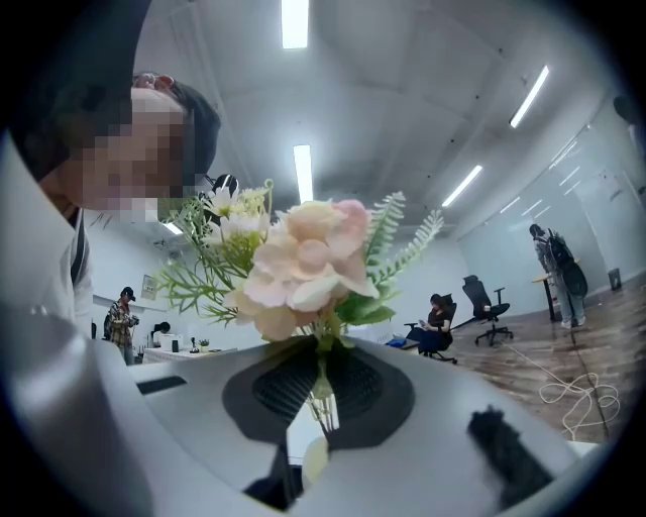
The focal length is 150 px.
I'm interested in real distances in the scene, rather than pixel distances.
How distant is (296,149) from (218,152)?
150.5cm

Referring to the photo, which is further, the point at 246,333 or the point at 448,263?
the point at 448,263

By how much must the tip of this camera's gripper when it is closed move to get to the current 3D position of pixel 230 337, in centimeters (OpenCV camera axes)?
(-206.6, 169.3, 268.5)

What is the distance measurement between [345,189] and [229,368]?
12.384 feet

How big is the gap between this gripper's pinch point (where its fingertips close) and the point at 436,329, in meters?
2.39

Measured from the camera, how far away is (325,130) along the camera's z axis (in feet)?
6.82

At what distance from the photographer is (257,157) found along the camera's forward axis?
2.25 m

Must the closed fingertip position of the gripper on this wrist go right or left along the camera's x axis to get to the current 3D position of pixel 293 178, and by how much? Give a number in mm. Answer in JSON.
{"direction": "left", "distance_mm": 644}

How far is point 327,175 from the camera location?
295.5 cm

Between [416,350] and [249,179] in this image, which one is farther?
[249,179]

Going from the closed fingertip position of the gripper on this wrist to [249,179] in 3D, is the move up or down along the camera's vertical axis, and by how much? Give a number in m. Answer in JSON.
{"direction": "up", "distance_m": 1.540}

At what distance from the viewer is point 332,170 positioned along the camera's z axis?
2.86m

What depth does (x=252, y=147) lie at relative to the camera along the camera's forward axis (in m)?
2.08

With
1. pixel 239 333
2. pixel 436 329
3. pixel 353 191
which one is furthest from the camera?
pixel 353 191

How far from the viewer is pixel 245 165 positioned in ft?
7.62

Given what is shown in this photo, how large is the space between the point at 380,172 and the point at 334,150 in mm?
1182

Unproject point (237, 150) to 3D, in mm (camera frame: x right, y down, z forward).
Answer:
(-1395, -1707, 1927)

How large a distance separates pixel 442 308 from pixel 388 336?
4.371 ft

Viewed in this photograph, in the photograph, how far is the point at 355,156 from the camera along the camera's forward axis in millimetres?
2606

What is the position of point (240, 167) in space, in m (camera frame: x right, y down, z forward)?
(-1.465, -1.577, 2.205)

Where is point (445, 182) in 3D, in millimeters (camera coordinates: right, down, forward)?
(3213, -2029, 3187)

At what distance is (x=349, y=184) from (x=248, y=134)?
228.5 centimetres

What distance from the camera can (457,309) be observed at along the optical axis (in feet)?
10.21

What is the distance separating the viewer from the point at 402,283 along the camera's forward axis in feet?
11.14

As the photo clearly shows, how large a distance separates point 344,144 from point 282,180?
1388 mm

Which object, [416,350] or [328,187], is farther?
[328,187]

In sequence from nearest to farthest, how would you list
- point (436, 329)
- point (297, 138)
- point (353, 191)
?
point (436, 329) → point (297, 138) → point (353, 191)
